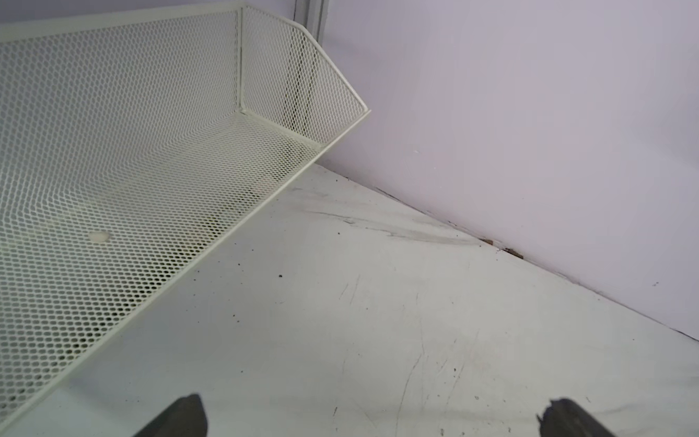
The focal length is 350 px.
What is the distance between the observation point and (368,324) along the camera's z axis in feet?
1.23

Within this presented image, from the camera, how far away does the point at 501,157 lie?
45.2 centimetres

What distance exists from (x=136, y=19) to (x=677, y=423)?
1.993ft

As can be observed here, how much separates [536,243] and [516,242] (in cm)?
2.7

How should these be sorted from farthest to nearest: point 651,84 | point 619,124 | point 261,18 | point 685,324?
1. point 685,324
2. point 619,124
3. point 651,84
4. point 261,18

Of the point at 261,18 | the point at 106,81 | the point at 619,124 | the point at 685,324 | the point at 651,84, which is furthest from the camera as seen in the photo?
the point at 685,324

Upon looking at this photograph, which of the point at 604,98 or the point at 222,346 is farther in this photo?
the point at 604,98

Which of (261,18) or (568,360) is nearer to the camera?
(261,18)

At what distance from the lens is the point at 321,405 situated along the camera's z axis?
307 mm

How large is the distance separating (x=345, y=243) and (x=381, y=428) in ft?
0.69

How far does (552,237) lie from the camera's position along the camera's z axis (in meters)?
0.47

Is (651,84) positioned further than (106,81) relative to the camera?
Yes

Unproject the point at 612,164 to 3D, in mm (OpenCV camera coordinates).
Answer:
(317, -60, 398)

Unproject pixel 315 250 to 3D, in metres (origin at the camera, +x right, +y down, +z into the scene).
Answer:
(-0.040, 0.036, 0.439)

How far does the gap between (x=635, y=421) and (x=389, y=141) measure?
1.392 feet

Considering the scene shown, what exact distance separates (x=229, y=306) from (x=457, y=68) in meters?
0.36

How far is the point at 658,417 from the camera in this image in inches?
14.02

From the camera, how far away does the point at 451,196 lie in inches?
20.22

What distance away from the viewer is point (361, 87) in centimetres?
49.5

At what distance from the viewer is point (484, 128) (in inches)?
17.54

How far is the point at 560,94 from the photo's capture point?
39.0cm

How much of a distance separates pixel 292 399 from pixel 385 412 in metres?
0.08

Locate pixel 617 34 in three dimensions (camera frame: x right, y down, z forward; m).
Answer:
(0.279, -0.179, 0.343)
